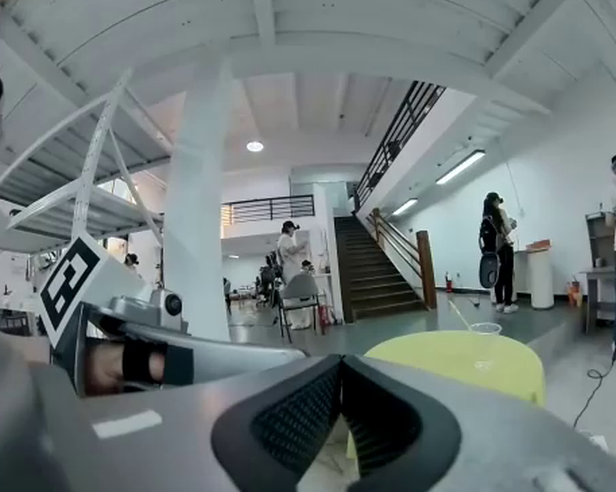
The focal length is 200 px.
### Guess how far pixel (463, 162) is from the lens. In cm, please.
241.1 cm

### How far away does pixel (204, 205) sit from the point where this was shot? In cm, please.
101.5 cm

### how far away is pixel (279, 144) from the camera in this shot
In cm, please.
736.5 cm

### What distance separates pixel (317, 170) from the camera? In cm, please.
756.1 cm

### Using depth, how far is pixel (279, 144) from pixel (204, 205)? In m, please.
7.322 m

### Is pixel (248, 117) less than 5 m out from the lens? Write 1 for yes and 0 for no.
0

